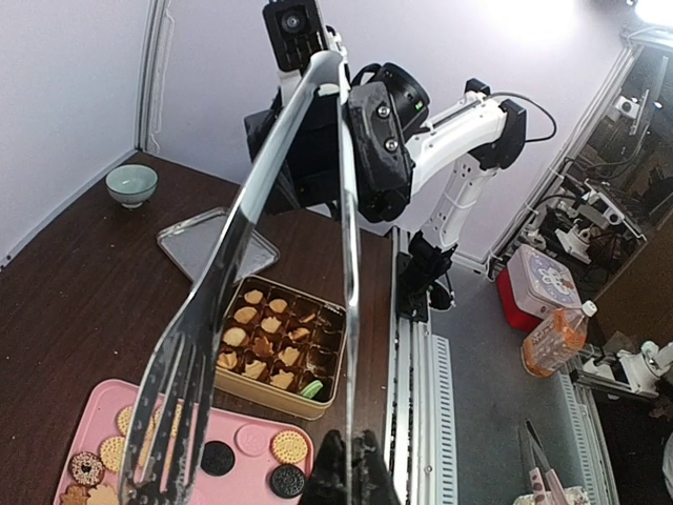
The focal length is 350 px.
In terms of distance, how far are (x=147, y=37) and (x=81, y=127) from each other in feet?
0.92

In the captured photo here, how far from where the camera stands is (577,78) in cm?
59.7

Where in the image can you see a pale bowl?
[133,184]

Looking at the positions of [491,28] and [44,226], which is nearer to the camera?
[44,226]

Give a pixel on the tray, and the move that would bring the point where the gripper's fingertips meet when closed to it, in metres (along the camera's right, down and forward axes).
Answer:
(227, 486), offset (-0.146, 0.220, 0.267)

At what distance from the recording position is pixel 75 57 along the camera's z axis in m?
0.45

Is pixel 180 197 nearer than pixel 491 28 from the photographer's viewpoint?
No

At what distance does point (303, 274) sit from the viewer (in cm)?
68.1

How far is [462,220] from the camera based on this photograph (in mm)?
601

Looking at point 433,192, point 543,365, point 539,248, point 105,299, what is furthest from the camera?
point 539,248

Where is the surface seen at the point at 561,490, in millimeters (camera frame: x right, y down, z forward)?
(366, 386, 441)

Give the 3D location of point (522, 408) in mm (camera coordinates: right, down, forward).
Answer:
(352, 290, 609)

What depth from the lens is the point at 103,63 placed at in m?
0.54

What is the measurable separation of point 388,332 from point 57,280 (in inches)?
23.68

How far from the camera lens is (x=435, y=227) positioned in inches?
24.78

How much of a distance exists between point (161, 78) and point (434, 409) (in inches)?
37.82

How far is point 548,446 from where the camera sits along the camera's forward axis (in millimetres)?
557

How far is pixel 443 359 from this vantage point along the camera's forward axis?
64.2cm

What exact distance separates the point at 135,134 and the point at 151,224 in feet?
1.17
